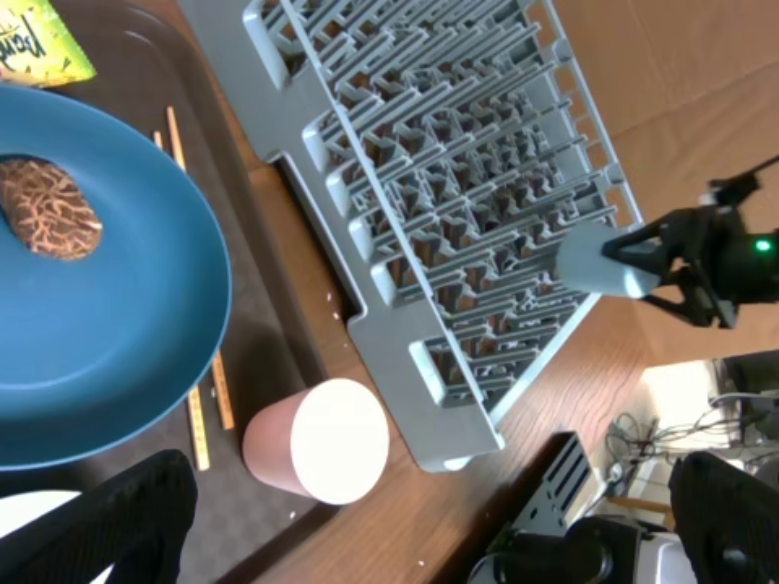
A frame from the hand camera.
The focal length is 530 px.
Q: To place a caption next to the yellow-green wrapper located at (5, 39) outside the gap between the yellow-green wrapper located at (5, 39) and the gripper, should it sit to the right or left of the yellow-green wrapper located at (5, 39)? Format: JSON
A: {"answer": "left"}
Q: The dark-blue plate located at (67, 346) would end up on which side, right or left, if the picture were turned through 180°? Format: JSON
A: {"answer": "right"}
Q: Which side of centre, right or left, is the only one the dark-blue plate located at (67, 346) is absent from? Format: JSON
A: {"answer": "right"}
